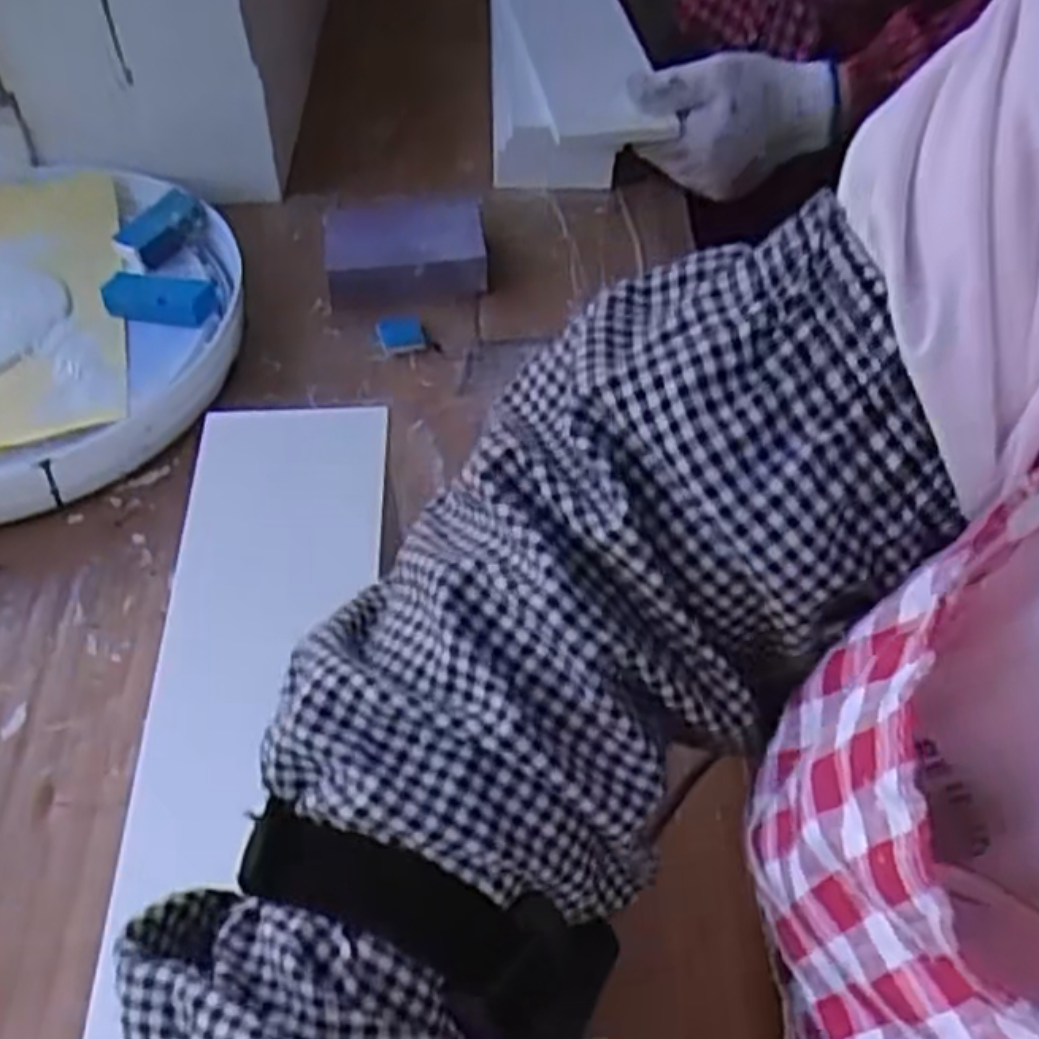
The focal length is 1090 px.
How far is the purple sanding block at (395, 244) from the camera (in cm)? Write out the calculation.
Edge pixels: (323, 252), (487, 252)
True size ≈ 10.3 cm
Size in pixels = 487 - 323 = 164 px
Distance = focal length × true size / size in pixels = 1090 × 10.3 / 164 = 68.5 cm
